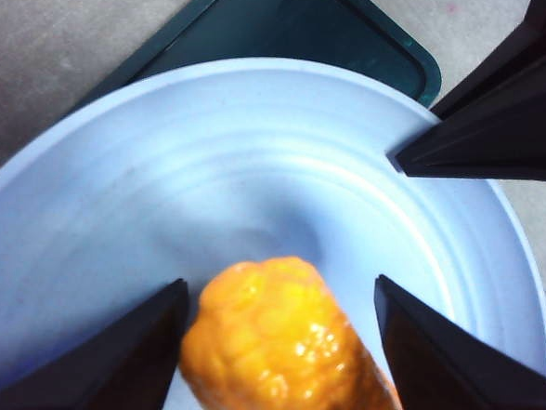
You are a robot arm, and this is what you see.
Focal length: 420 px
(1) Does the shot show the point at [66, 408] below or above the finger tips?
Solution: below
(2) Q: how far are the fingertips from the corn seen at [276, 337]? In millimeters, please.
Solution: 29 millimetres
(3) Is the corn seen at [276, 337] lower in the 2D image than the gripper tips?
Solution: yes
